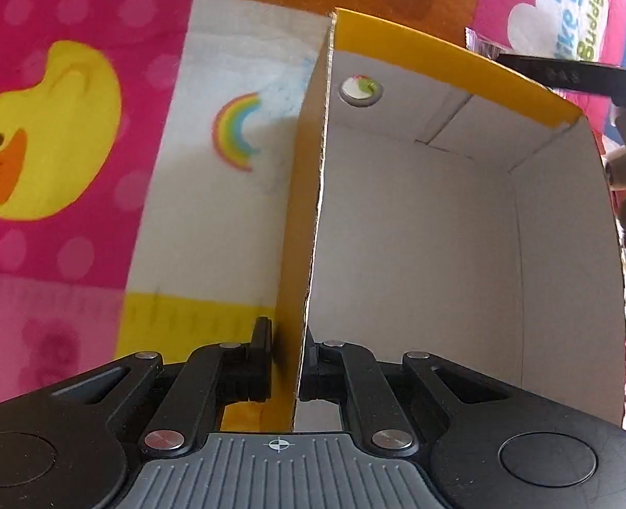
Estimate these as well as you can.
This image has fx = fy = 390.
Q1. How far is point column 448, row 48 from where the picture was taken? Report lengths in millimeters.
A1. 157 millimeters.

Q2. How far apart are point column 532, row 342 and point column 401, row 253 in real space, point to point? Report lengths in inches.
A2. 3.8 inches.

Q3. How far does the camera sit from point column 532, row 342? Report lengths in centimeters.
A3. 19.0 centimeters.

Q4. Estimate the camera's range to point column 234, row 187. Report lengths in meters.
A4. 0.195 meters.

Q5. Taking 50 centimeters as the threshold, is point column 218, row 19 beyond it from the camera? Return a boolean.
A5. False

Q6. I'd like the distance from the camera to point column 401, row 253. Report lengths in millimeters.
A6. 193 millimeters.

